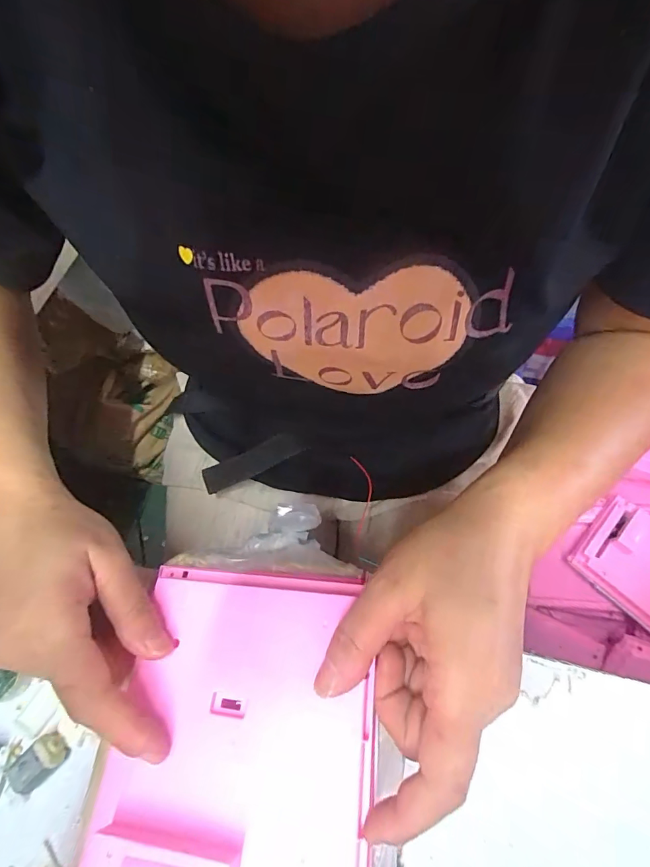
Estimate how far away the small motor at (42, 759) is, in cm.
25.2
